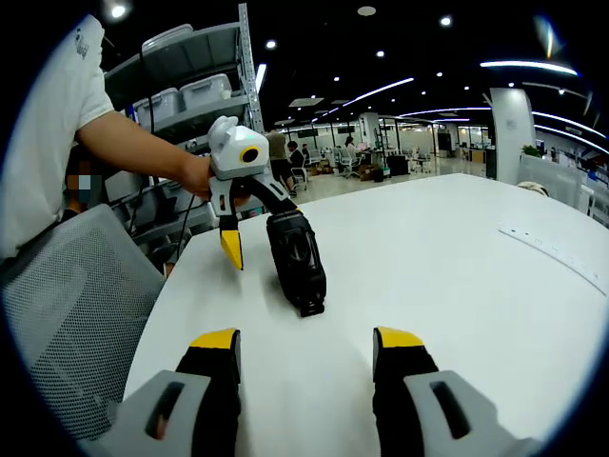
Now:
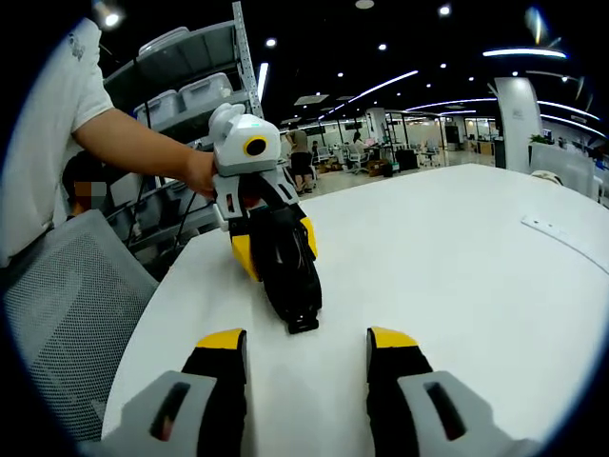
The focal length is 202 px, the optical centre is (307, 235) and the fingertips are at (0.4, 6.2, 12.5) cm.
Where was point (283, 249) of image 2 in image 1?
[300, 249]
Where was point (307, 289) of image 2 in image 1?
[312, 281]
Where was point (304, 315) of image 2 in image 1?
[313, 302]
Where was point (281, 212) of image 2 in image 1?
[294, 218]
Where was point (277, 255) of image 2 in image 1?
[295, 253]
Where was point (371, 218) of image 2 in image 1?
[365, 223]
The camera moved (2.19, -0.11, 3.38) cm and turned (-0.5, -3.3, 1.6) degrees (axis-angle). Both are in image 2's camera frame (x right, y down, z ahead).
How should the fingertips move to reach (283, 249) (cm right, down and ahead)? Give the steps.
Same point in image 1: (300, 249)
Lens distortion: small
Corrected for the turn = (300, 249) rotated by (0.5, 3.3, -1.6) degrees = (312, 247)
Disparity in x = 312 − 283 = 29 px
Pixels from centre = 312 − 307 = 5 px
Depth = (focal length × move right − pixels from centre × move ahead) / disparity = (202 × 2.19 − 5 × 3.38) / 29 = (442.38 − 16.9) / 29 = 425.48 / 29 = 14.7 cm
Right of the camera = (x − centre x) × depth / focal length = (283 − 307) × 14.7 / 202 = -1.7 cm
Down from the camera = (y − centre y) × depth / focal length = (249 − 235) × 14.7 / 202 = 1.0 cm
From the fingertips = (right, down, depth) − fingertips = (-1.7, 1.0, 14.7) − (0.4, 6.2, 12.5) = (-2.1, -5.2, 2.2) cm
Is that point where the fingertips would close? no
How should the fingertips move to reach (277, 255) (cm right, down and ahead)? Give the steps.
Same point in image 1: (295, 253)
Lens distortion: small
Corrected for the turn = (295, 253) rotated by (0.5, 3.3, -1.6) degrees = (307, 251)
Disparity in x = 307 − 277 = 30 px
Pixels from centre = 307 − 307 = 0 px
Depth = (focal length × move right − pixels from centre × move ahead) / disparity = (202 × 2.19 − 0 × 3.38) / 30 = (442.38 − 0) / 30 = 442.38 / 30 = 14.7 cm
Right of the camera = (x − centre x) × depth / focal length = (277 − 307) × 14.7 / 202 = -2.2 cm
Down from the camera = (y − centre y) × depth / focal length = (255 − 235) × 14.7 / 202 = 1.5 cm
From the fingertips = (right, down, depth) − fingertips = (-2.2, 1.5, 14.7) − (0.4, 6.2, 12.5) = (-2.6, -4.7, 2.2) cm
Is that point where the fingertips would close? no
